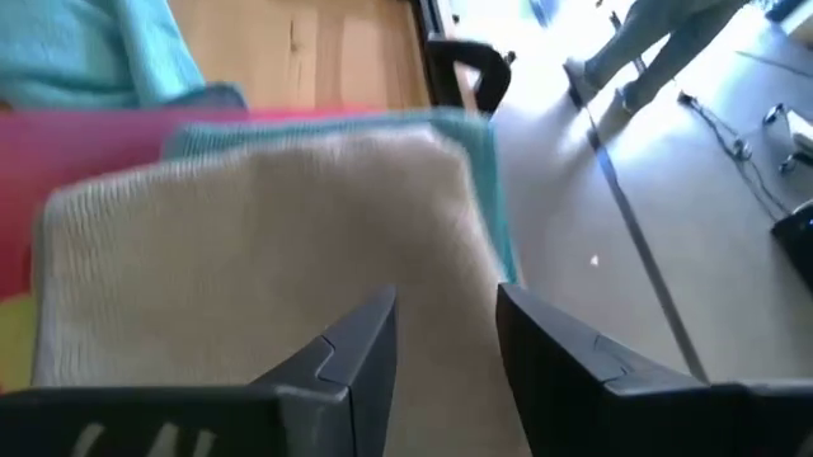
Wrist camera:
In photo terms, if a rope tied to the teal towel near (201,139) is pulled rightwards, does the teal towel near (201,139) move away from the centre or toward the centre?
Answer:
Toward the centre
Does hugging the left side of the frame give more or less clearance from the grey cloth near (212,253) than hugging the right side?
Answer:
Less
